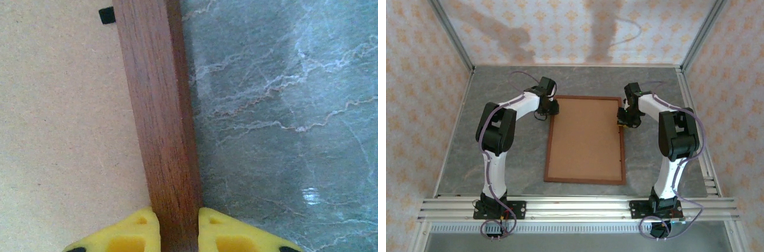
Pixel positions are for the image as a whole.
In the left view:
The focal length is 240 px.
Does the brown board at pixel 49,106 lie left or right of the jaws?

Left, judging by the image.

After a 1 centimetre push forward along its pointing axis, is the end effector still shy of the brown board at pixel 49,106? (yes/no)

Yes.

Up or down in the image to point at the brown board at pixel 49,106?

Up in the wrist-cam view.

